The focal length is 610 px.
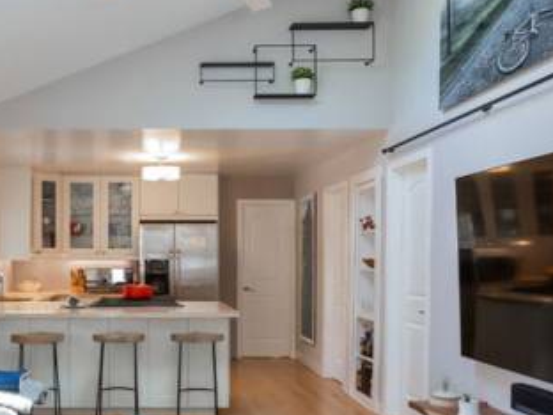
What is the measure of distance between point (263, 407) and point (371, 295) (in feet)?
4.67

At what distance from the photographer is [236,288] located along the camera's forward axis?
7899mm

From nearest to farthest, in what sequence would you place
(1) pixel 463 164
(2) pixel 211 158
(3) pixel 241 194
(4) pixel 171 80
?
(1) pixel 463 164 → (4) pixel 171 80 → (2) pixel 211 158 → (3) pixel 241 194

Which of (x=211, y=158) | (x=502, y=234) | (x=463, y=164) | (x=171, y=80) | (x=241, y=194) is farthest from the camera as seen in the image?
(x=241, y=194)

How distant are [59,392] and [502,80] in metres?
3.71

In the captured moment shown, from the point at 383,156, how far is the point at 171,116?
1740mm

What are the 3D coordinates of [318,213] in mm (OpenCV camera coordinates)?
(396, 89, 7125)

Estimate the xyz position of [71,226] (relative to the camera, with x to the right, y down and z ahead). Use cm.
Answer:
(-242, 21, 683)

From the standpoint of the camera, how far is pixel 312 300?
23.8 feet

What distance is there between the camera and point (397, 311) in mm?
5064

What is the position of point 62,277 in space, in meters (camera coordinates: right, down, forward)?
(-2.63, 0.86, 7.07)

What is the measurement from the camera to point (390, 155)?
514cm

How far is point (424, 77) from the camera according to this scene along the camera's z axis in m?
4.67

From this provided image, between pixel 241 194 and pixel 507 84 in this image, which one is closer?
pixel 507 84

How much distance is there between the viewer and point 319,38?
5129 mm

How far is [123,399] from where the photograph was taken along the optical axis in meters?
4.82

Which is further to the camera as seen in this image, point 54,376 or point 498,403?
point 54,376

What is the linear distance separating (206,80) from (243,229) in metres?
3.28

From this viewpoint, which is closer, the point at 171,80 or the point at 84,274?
the point at 171,80

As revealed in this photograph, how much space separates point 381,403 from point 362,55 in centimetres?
280

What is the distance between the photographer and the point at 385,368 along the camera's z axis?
5.18 metres

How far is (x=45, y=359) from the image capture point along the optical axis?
4.62m

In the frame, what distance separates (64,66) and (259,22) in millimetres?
1588
